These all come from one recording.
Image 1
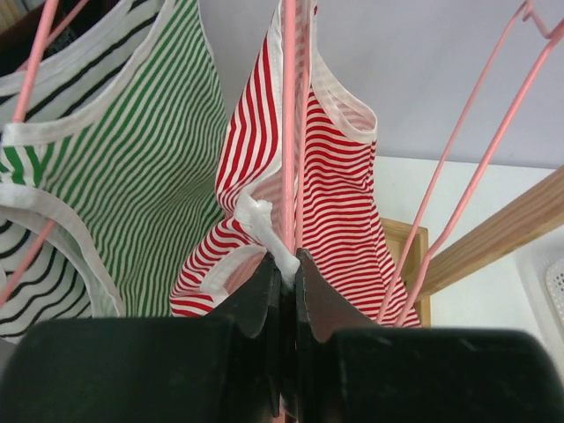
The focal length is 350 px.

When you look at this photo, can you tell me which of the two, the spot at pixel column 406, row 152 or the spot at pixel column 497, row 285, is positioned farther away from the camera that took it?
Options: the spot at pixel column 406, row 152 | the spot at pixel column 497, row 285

the spot at pixel column 406, row 152

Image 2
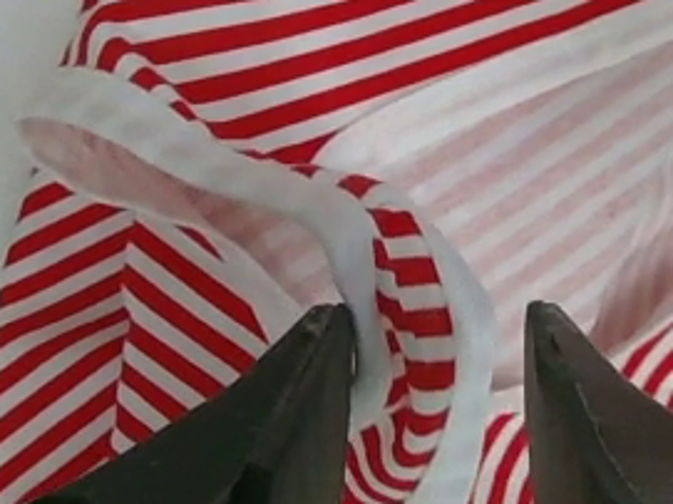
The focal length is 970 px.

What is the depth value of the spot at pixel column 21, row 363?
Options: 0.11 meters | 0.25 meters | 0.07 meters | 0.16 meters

0.25 meters

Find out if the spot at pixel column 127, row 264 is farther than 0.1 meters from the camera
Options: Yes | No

Yes

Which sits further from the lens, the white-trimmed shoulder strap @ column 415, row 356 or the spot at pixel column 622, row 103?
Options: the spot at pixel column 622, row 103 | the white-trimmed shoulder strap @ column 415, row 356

the spot at pixel column 622, row 103

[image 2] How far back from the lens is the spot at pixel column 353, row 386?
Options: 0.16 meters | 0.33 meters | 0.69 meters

0.16 meters

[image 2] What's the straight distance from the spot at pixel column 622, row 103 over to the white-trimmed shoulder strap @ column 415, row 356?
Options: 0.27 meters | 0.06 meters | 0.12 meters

0.12 meters

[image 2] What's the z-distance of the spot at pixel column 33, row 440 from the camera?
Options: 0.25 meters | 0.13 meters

0.25 meters

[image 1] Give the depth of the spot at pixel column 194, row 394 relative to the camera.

0.03 meters

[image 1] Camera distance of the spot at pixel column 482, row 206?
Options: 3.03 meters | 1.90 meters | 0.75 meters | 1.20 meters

0.75 meters

